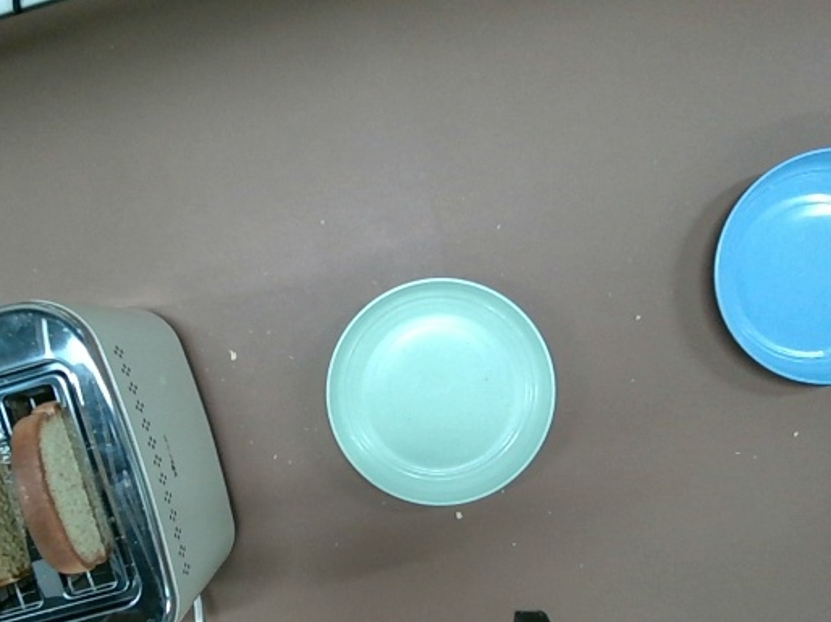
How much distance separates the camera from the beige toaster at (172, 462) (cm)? Maybe 46 centimeters.
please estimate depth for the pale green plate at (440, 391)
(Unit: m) 0.56 meters from the camera.
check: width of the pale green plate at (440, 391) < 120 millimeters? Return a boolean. false
